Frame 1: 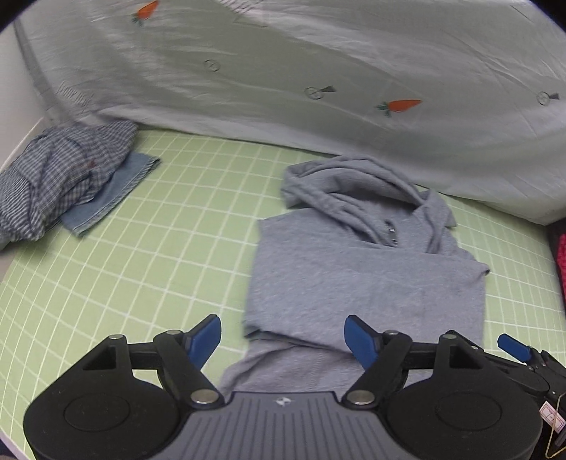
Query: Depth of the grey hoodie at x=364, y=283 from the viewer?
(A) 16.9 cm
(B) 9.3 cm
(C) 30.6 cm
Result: C
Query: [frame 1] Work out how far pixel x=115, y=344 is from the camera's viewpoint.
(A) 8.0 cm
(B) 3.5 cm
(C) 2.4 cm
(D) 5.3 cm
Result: A
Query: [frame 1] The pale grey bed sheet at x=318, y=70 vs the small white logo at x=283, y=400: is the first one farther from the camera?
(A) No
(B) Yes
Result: B
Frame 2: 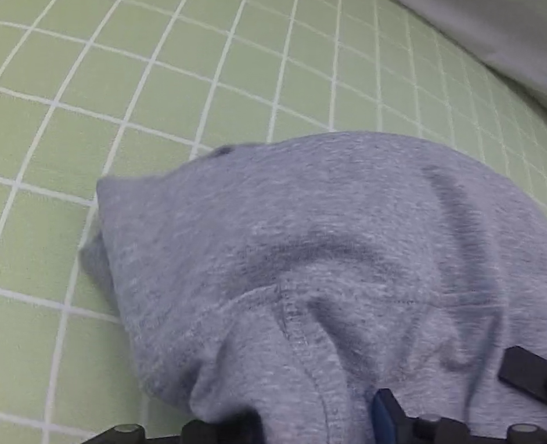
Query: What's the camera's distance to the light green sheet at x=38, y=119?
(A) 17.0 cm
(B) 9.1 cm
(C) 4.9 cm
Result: A
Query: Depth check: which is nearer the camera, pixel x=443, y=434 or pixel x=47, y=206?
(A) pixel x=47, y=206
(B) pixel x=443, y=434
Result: B
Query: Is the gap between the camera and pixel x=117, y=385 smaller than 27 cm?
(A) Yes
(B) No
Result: A
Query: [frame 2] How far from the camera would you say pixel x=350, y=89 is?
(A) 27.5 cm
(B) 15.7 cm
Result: A
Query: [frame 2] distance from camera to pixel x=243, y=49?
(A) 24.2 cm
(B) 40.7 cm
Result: A
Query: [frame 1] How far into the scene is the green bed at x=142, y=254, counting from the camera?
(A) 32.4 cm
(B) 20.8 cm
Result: A
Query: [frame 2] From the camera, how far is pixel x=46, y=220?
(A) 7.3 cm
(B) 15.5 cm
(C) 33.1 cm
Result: B
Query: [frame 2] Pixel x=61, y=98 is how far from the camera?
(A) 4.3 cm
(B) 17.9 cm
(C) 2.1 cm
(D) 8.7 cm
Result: B
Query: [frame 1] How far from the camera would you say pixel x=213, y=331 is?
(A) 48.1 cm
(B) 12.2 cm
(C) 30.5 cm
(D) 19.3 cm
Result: B
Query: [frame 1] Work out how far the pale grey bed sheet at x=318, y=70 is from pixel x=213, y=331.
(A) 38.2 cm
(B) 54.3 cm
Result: A
